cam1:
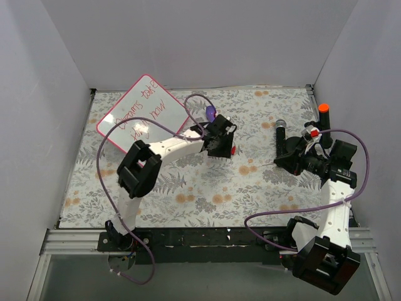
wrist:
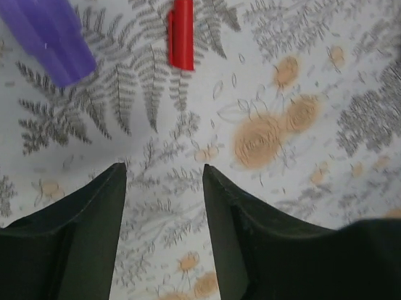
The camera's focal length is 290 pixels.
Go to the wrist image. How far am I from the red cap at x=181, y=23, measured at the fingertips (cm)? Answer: 8.4 centimetres
